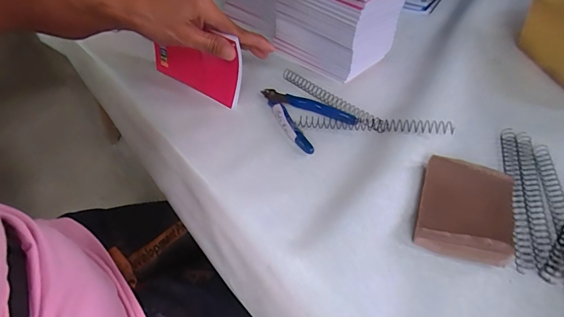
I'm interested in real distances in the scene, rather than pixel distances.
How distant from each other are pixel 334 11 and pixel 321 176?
192 millimetres

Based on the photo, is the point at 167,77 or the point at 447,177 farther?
the point at 167,77

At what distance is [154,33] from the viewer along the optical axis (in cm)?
34.8

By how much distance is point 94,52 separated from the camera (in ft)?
1.735

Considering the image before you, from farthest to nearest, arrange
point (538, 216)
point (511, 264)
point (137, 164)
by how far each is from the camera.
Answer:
point (137, 164), point (538, 216), point (511, 264)

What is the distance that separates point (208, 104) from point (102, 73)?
188 millimetres

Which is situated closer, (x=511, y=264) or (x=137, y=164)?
(x=511, y=264)

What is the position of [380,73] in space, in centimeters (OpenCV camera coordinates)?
(12.9, -11.1, 47.6)

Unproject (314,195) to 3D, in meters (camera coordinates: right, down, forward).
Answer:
(0.028, 0.032, 0.319)

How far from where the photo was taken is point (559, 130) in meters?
0.370

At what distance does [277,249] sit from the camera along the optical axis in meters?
0.284

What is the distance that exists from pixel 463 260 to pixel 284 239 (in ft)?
0.440

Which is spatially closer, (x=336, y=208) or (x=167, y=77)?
(x=336, y=208)

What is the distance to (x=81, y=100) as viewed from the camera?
5.889 ft

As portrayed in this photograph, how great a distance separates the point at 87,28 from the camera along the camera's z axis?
1.148 ft

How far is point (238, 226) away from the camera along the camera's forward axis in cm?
30.7

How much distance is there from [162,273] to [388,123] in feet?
1.060

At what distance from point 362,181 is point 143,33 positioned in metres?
0.250

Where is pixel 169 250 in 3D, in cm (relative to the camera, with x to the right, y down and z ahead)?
(-16.0, 13.1, 51.9)

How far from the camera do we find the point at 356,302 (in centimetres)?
24.9

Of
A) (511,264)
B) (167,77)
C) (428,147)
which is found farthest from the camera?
(167,77)

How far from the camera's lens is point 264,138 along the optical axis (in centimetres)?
38.3

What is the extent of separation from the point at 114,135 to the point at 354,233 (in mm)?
1609
